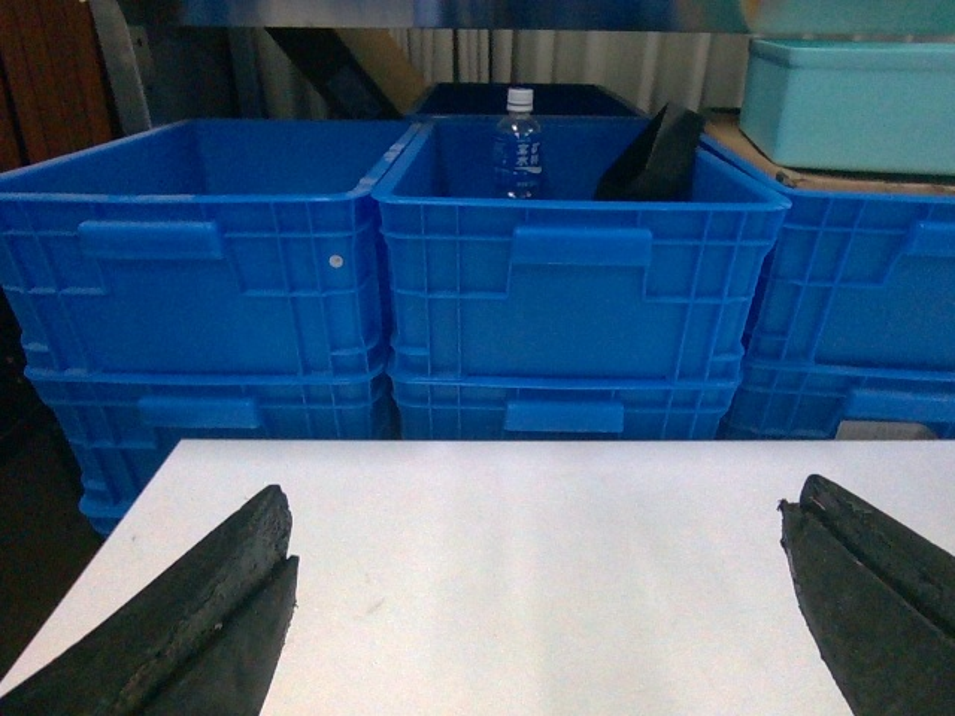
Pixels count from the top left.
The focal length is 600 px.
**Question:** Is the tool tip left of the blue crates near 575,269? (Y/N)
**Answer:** Y

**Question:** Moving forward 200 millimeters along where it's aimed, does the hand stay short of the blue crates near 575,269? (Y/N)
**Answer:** Y

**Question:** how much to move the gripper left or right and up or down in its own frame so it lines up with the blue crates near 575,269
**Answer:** right by 59 millimeters, down by 100 millimeters

